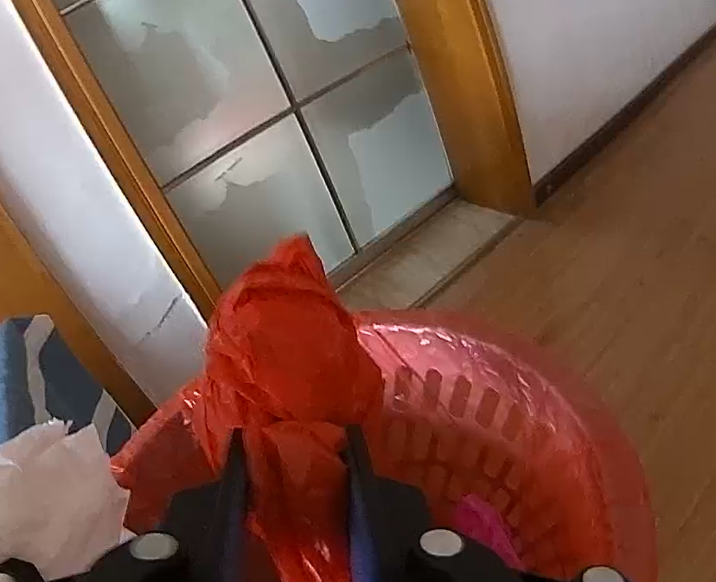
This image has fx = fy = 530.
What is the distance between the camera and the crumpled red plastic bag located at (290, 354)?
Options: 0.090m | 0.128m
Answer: 0.128m
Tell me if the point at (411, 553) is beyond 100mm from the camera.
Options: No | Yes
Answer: No
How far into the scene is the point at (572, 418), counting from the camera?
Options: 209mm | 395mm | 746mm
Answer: 209mm
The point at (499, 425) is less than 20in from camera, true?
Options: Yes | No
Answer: Yes
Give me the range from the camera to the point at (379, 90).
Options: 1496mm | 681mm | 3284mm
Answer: 1496mm
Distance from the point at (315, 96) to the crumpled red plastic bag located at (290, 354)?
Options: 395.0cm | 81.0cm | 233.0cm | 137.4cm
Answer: 137.4cm
